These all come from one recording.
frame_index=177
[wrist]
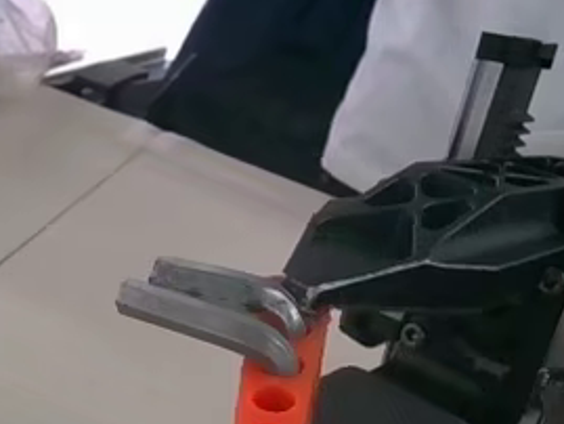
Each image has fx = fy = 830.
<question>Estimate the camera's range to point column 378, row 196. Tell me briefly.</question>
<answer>I'd estimate 0.128 metres.</answer>
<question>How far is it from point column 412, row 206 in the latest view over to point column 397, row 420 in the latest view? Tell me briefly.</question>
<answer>Around 0.045 metres, point to point.</answer>
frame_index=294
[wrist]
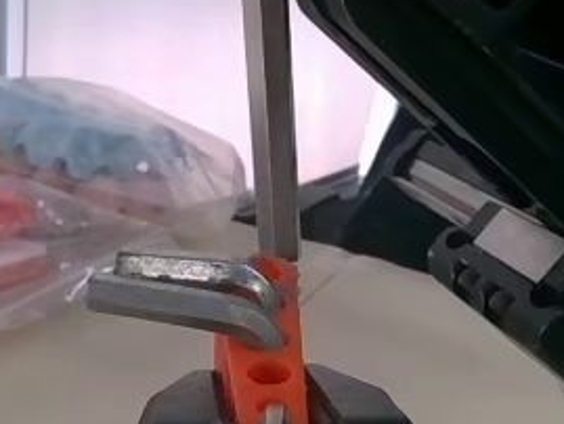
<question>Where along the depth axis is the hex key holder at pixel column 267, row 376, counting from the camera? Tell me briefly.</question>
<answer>Close to 0.086 metres.</answer>
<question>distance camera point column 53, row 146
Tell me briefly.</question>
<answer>Close to 0.645 metres.</answer>
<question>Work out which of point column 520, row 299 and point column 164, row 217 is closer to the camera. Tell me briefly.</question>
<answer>Point column 520, row 299.</answer>
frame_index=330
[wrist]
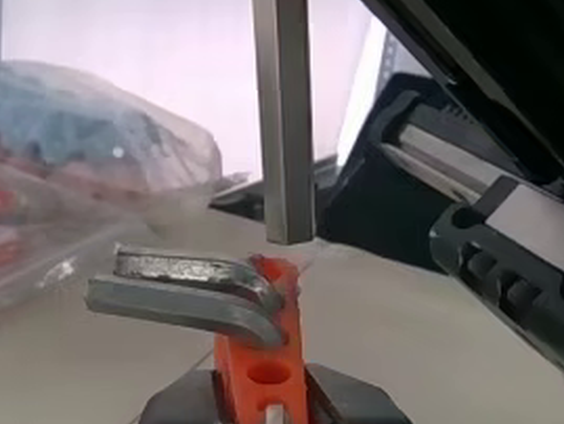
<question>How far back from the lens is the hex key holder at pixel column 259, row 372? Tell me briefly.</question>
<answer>Looks like 0.084 metres.</answer>
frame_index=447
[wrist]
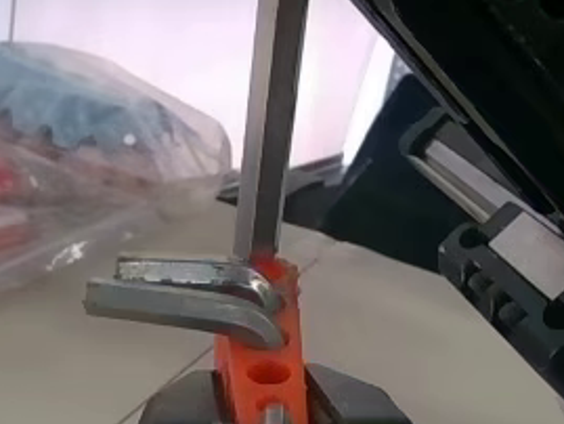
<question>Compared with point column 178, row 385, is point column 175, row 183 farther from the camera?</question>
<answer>Yes</answer>
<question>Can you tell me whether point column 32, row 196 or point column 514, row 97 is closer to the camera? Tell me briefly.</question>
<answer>Point column 514, row 97, I think.</answer>
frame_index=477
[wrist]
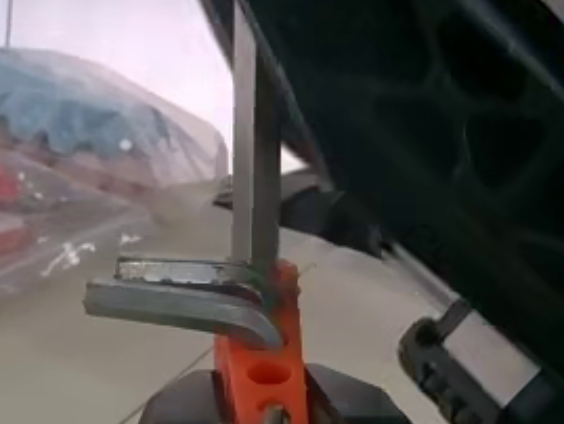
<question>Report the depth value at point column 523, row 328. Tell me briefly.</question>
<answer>0.091 metres, roughly.</answer>
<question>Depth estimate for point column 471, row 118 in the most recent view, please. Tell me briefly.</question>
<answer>Looks like 0.082 metres.</answer>
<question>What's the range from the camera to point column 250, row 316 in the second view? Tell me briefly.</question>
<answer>Its depth is about 0.086 metres.</answer>
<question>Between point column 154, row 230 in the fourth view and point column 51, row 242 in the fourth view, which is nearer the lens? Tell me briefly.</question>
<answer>Point column 51, row 242 in the fourth view is nearer.</answer>
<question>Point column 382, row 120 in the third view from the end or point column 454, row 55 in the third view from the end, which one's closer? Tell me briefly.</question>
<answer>Point column 454, row 55 in the third view from the end is nearer the lens.</answer>
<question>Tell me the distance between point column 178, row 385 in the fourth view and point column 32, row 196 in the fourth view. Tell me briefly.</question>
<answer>Around 0.471 metres.</answer>
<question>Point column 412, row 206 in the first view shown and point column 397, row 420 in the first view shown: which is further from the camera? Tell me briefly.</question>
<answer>Point column 397, row 420 in the first view shown is the more distant one.</answer>
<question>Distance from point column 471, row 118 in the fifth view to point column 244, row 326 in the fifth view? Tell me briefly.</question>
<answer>Somewhere around 0.029 metres.</answer>
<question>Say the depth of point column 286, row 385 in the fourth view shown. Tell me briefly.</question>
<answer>Estimated at 0.082 metres.</answer>
